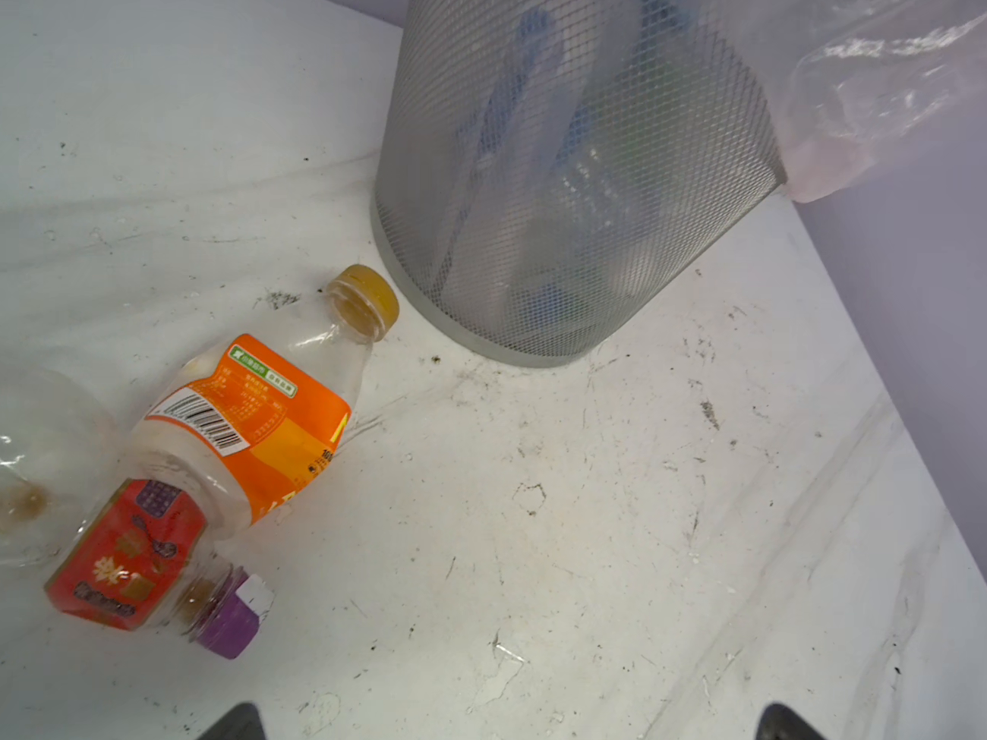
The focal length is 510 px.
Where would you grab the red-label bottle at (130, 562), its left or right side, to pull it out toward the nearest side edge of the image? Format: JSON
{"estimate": "left"}
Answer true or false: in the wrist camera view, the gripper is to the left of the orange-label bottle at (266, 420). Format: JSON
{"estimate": "false"}
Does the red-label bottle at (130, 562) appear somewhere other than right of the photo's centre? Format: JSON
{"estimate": "yes"}
